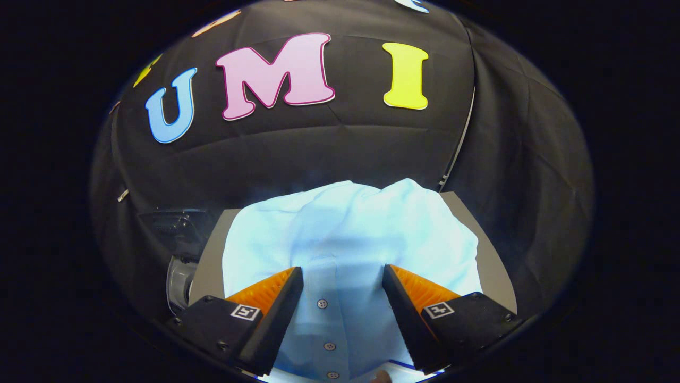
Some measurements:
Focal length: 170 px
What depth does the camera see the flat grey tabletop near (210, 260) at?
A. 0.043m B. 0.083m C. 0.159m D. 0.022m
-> C
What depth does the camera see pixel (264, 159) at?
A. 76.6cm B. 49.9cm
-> B
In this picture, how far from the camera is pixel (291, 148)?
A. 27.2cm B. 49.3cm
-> B
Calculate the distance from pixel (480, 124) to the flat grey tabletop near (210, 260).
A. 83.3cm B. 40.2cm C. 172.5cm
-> A
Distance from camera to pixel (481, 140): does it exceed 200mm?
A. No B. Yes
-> B
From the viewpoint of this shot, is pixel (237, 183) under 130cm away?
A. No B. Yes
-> B
